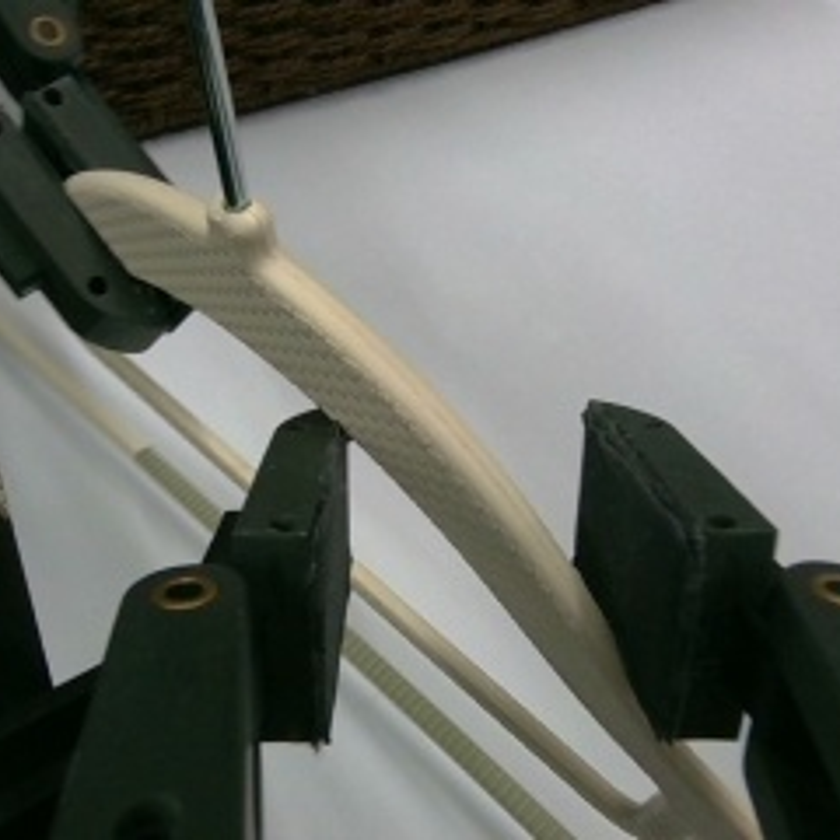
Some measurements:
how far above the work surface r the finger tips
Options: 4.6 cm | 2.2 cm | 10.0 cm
10.0 cm
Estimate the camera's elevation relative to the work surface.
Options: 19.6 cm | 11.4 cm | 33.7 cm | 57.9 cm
19.6 cm
